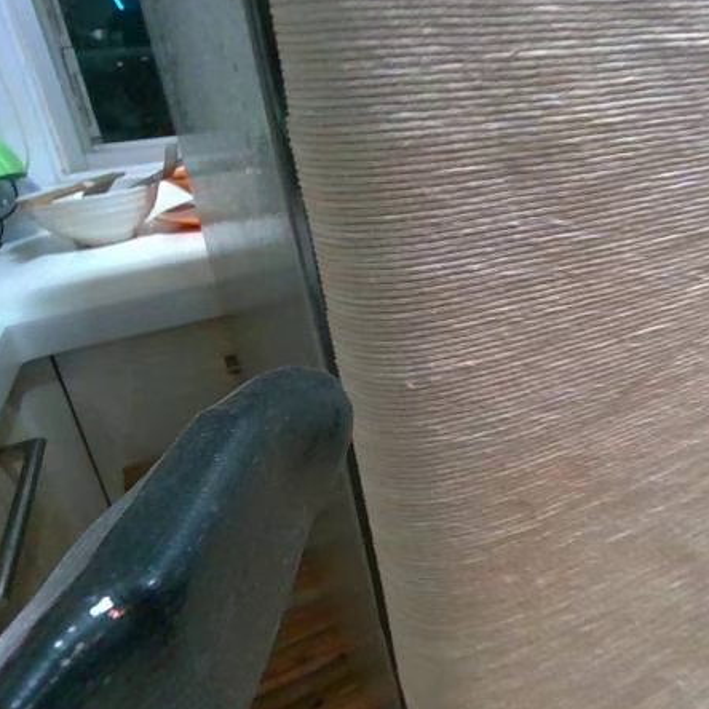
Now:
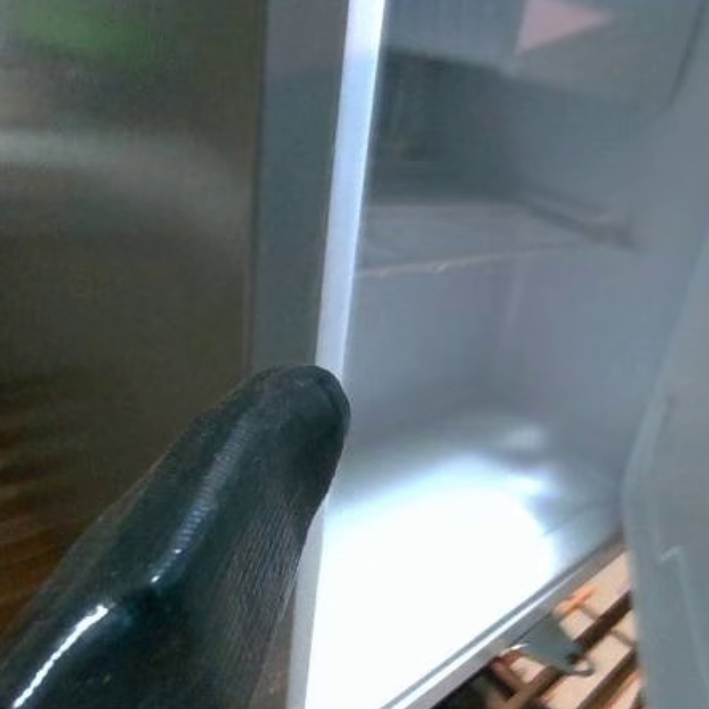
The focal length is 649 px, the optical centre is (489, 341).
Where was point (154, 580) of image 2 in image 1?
on the gripper
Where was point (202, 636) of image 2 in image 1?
on the gripper
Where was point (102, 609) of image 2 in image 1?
on the gripper
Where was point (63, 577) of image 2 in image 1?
on the gripper
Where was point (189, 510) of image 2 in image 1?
on the gripper
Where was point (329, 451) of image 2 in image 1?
on the gripper
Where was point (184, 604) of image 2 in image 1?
on the gripper
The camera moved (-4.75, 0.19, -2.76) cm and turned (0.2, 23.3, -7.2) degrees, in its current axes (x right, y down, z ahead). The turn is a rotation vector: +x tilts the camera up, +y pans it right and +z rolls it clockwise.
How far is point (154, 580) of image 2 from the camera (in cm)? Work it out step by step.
In image 1: it moves with the camera, so can't triangulate
Depth by eye: about 5.7 cm
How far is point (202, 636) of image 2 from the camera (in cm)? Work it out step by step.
In image 1: it moves with the camera, so can't triangulate
Depth by eye: about 6.1 cm
